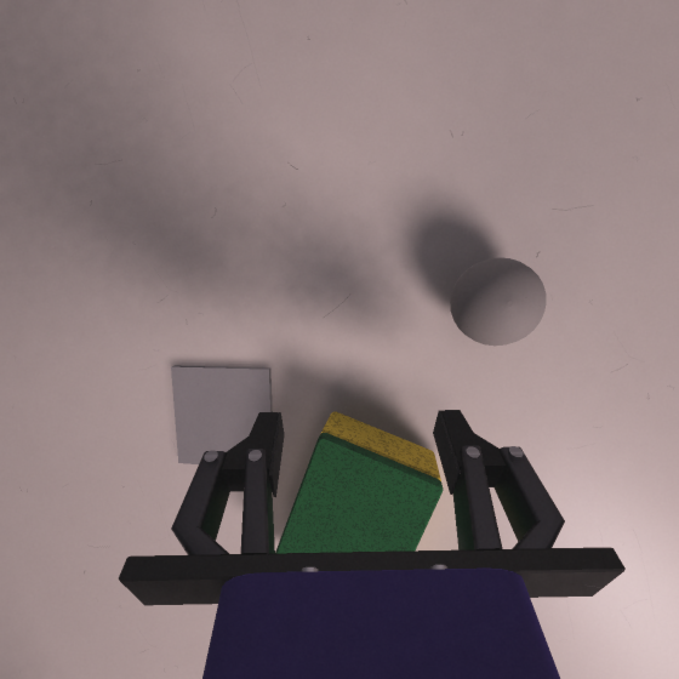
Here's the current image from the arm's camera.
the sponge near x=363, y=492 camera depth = 165 mm.
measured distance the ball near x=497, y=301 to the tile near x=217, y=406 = 162 mm.
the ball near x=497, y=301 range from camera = 141 mm.
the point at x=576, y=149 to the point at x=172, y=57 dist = 211 mm.
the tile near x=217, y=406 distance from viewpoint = 208 mm.
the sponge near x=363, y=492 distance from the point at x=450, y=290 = 110 mm.
